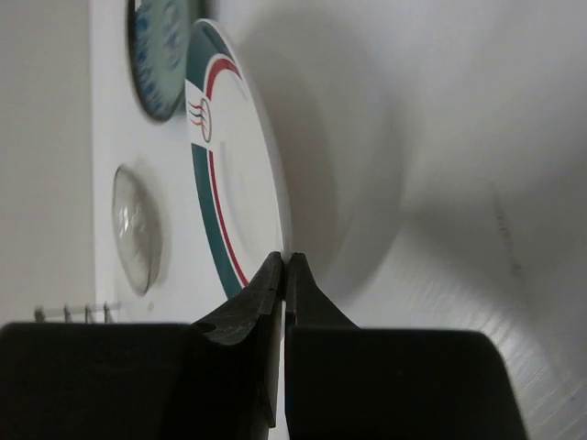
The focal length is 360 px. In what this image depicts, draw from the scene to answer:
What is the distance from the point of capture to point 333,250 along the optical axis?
0.191m

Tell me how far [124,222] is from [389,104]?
1.395 feet

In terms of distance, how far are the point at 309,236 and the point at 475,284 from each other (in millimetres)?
93

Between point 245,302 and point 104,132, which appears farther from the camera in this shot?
point 104,132

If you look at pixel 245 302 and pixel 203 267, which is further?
pixel 203 267

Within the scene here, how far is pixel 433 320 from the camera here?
5.94 inches

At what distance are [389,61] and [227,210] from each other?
0.460ft

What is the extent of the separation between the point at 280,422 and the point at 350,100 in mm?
140

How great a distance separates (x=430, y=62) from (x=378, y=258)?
0.086m

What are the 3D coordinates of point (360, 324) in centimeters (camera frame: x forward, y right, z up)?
(18.3, 3.0, -5.4)

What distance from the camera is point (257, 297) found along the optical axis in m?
0.096

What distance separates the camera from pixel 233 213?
23.7cm

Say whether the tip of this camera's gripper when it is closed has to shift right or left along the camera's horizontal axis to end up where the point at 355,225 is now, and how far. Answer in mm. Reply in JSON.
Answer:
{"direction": "right", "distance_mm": 32}

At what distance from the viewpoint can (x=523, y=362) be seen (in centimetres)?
12.6

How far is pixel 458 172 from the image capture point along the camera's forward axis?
5.33 inches

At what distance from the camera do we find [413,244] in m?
0.154

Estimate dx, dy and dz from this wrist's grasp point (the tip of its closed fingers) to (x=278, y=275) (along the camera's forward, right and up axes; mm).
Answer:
(-33, -2, 0)

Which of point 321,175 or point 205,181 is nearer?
point 321,175

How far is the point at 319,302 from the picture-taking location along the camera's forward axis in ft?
0.305

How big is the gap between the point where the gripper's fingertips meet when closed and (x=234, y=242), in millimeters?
100

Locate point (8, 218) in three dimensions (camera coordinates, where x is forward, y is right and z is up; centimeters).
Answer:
(59.3, -48.8, -0.2)

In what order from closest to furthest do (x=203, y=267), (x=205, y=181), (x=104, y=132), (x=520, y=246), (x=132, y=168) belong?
(x=520, y=246) < (x=205, y=181) < (x=203, y=267) < (x=132, y=168) < (x=104, y=132)

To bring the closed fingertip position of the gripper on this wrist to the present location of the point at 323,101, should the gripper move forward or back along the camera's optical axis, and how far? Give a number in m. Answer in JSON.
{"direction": "forward", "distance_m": 0.034}

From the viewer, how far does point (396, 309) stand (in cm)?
16.5

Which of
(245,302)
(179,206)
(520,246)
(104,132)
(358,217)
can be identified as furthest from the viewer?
(104,132)

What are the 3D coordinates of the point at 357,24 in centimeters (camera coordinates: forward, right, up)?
(16.1, 2.5, 8.7)

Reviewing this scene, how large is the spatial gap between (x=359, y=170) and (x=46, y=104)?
579mm
